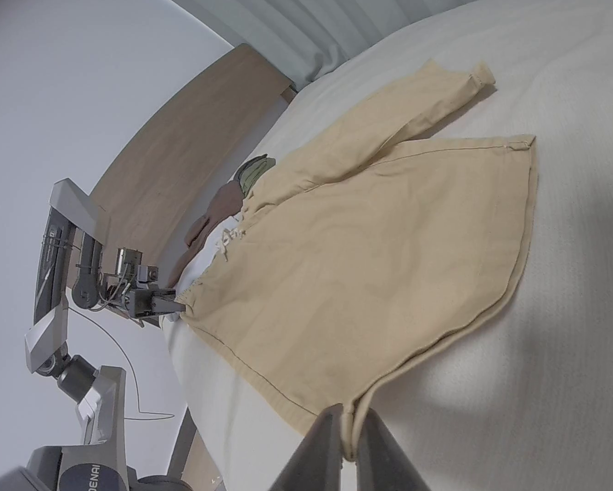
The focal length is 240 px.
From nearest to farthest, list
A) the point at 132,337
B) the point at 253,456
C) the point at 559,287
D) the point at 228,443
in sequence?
the point at 559,287
the point at 253,456
the point at 228,443
the point at 132,337

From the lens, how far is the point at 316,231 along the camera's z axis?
24.7cm

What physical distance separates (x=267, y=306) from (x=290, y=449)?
0.436ft

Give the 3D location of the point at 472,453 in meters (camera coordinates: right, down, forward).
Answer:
(0.074, 0.094, 0.066)

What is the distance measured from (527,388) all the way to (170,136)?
4.373 ft

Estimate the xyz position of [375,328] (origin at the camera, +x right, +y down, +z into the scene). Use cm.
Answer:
(4.2, 5.0, 13.6)

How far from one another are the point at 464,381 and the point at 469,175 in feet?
0.451

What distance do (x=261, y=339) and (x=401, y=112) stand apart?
0.922ft

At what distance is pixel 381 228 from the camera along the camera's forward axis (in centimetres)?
18.2

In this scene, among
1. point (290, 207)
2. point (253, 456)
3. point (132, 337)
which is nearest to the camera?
point (253, 456)

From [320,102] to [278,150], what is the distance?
0.737 ft

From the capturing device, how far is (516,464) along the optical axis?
0.049 meters

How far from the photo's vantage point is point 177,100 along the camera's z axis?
3.408 feet

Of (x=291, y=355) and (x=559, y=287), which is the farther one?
(x=291, y=355)

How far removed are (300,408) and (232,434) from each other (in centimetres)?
13.2

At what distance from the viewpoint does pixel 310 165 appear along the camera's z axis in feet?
1.016

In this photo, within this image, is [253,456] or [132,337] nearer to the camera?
[253,456]

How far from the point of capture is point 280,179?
36.1 centimetres

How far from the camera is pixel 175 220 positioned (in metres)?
1.009

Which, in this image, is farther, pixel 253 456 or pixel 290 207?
pixel 290 207

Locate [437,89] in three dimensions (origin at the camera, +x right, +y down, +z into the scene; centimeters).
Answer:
(14.0, -18.5, 22.6)

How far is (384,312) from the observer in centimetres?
13.8

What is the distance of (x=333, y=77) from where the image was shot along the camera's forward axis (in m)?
0.955
